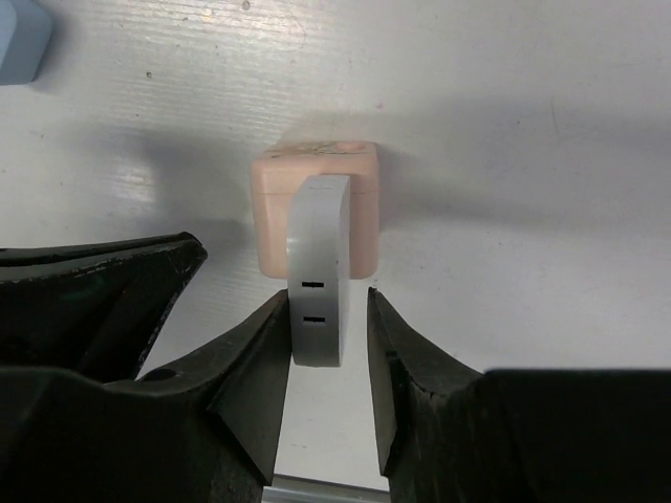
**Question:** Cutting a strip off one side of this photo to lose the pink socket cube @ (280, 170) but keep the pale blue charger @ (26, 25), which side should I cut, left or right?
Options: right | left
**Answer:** right

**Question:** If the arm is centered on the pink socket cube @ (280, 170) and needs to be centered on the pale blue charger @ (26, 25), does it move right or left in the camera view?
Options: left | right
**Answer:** left

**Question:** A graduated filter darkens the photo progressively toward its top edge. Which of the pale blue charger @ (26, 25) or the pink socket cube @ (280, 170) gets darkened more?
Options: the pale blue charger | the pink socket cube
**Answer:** the pale blue charger

